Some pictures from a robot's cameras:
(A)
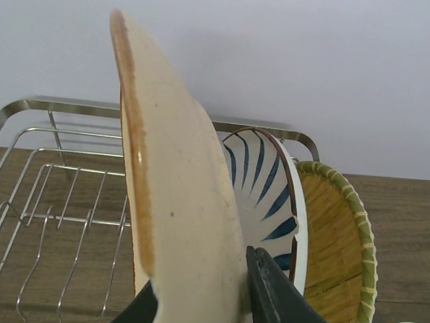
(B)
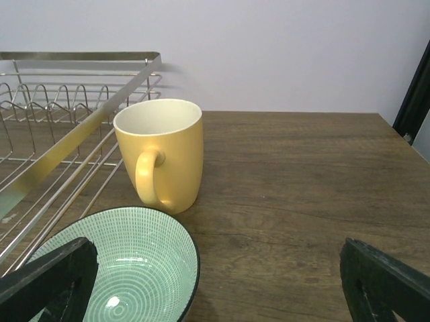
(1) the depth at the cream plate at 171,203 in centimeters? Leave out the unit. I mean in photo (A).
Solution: 7.2
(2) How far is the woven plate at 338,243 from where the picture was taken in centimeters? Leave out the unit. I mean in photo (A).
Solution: 21.4
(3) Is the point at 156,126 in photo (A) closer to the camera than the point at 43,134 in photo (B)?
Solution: Yes.
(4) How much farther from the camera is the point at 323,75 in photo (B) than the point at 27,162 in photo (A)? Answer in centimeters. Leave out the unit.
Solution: 6.6
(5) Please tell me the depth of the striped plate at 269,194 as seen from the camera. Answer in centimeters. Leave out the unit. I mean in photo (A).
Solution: 21.1
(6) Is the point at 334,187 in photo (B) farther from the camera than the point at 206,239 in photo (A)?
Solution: Yes.
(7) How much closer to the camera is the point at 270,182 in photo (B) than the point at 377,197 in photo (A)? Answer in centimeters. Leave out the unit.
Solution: 11.4
